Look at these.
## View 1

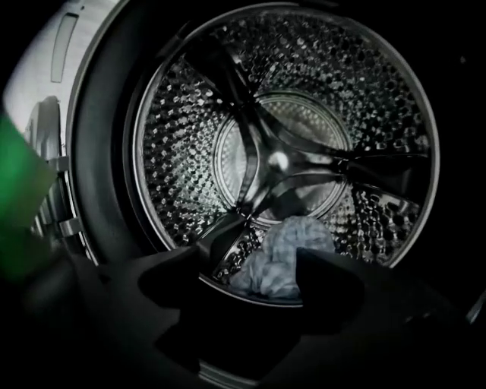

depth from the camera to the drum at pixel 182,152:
324 millimeters
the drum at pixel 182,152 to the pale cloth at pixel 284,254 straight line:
392 millimeters
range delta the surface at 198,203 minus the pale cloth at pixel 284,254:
164 millimeters
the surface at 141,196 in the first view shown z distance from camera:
133 millimeters
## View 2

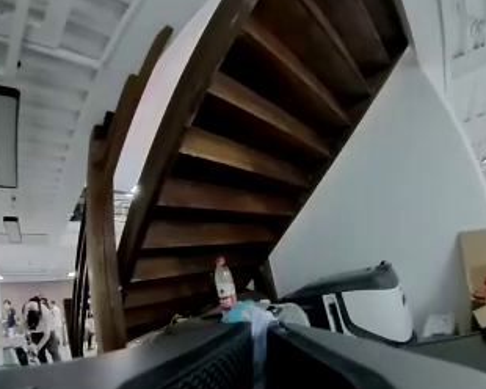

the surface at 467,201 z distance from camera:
1125 millimeters
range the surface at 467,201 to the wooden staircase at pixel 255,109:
1418 millimeters
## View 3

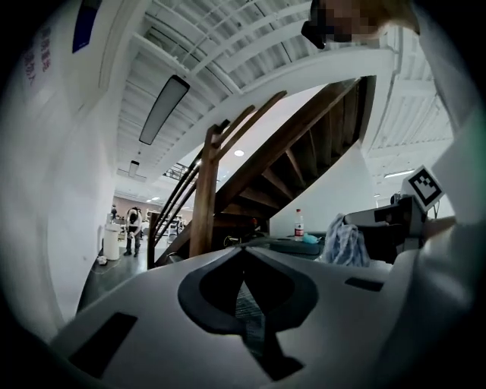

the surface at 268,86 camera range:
797 millimeters
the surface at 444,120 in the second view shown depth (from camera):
1249 millimeters
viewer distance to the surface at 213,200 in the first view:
444 millimeters
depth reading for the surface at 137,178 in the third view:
3186 millimeters
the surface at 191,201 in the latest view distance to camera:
4539 millimeters
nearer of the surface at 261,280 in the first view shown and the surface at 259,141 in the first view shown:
the surface at 261,280 in the first view shown
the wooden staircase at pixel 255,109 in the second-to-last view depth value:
1073 millimeters
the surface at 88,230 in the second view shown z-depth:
1230 millimeters
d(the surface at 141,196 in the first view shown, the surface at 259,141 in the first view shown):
408 millimeters
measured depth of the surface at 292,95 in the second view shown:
1202 millimeters
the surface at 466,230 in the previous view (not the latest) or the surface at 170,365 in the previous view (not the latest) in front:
the surface at 170,365 in the previous view (not the latest)
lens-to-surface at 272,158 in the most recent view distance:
843 millimeters
